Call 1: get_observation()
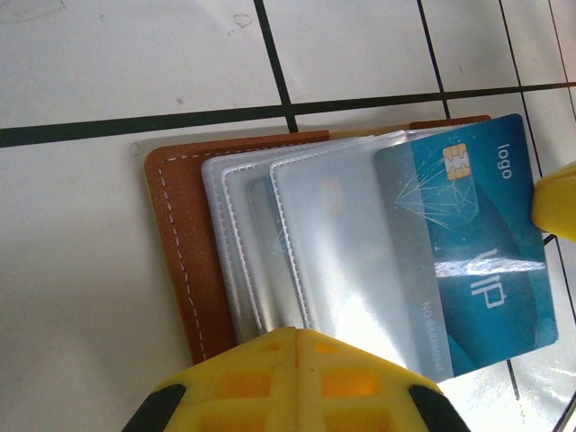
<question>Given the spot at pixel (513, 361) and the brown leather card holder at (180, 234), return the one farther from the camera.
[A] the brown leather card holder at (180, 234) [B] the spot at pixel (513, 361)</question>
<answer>[B] the spot at pixel (513, 361)</answer>
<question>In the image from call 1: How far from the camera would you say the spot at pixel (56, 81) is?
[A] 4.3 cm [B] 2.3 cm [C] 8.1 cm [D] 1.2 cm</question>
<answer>[C] 8.1 cm</answer>
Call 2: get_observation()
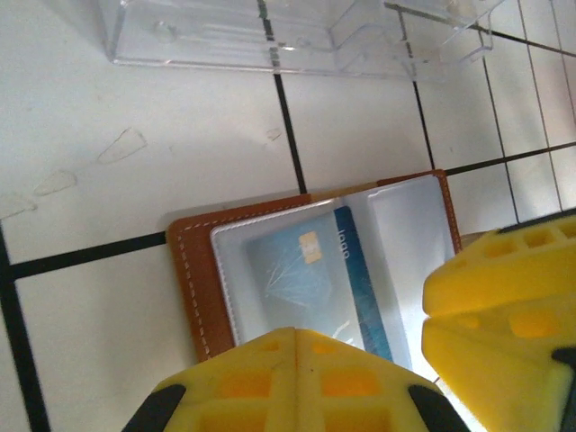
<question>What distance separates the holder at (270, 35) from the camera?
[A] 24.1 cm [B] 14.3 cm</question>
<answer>[B] 14.3 cm</answer>
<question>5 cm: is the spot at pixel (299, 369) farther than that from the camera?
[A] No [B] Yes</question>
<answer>[B] Yes</answer>
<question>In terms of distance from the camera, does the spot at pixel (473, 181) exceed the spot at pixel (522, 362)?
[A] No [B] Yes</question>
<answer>[B] Yes</answer>
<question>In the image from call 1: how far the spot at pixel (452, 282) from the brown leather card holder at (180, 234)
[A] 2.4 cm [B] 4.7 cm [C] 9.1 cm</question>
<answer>[C] 9.1 cm</answer>
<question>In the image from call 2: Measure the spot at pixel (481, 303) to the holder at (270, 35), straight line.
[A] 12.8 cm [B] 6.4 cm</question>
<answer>[A] 12.8 cm</answer>
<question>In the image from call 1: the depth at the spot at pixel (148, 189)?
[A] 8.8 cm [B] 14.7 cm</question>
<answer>[A] 8.8 cm</answer>
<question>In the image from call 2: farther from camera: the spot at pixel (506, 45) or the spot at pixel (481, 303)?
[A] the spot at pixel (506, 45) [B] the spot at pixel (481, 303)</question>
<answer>[A] the spot at pixel (506, 45)</answer>
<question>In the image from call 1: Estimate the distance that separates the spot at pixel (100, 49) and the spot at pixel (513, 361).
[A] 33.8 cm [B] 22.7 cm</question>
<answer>[B] 22.7 cm</answer>
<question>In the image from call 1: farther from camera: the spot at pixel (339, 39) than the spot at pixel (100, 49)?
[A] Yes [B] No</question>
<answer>[A] Yes</answer>
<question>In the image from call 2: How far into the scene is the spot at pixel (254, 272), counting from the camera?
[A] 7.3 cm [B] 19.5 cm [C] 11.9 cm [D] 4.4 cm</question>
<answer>[C] 11.9 cm</answer>
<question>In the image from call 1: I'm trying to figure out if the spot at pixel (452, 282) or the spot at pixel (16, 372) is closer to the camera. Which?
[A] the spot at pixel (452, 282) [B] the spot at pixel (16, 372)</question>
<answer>[B] the spot at pixel (16, 372)</answer>
